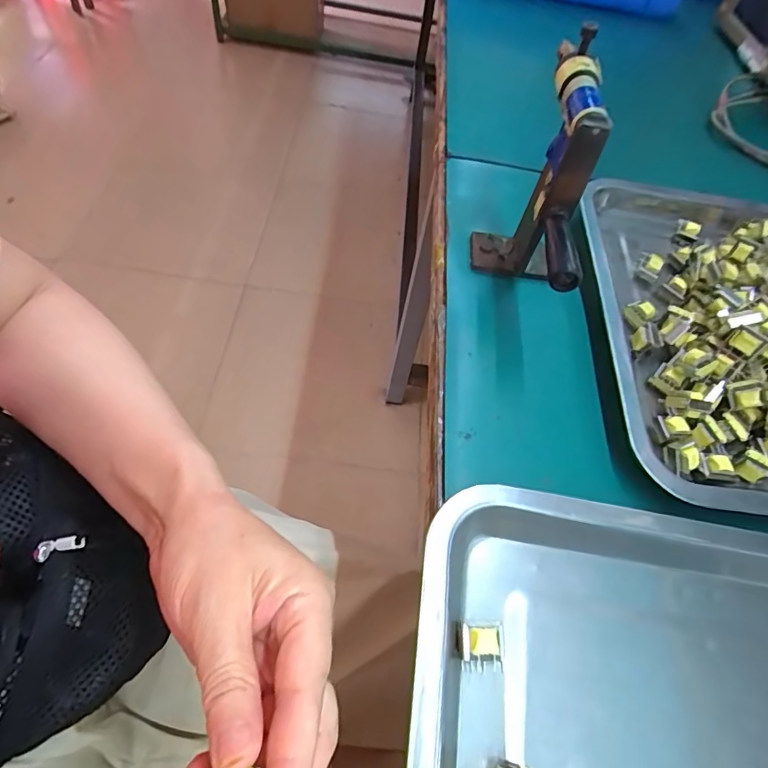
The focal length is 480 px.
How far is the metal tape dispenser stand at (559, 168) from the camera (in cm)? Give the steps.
Opposite edges: (585, 24), (535, 278)
Real span ≈ 17.5 cm
Span in the image = √((585 − 535)² + (278 − 24)²) = 259 px
Distance from the camera = focal length × real span ÷ span in the image = 480 × 17.5 ÷ 259 = 32.4 cm
